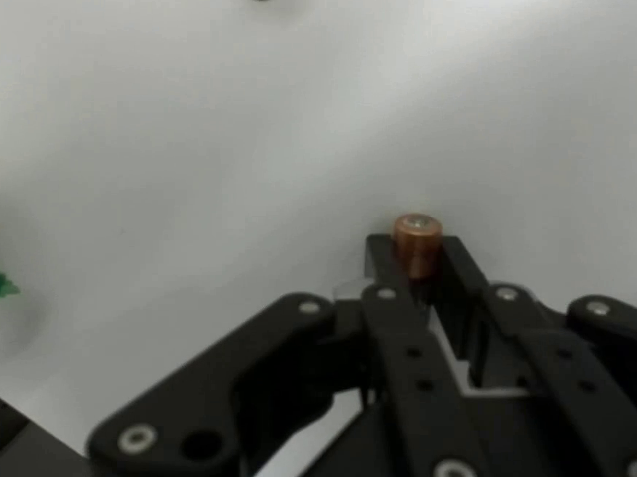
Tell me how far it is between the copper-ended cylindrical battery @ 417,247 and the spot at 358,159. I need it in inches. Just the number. 1.2
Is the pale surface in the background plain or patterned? Plain
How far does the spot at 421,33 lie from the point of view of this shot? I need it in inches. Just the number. 5.5
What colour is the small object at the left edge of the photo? Green
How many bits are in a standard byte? Eight
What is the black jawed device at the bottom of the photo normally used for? Gripping and picking up objects
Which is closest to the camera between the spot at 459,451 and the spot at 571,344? spot at 459,451
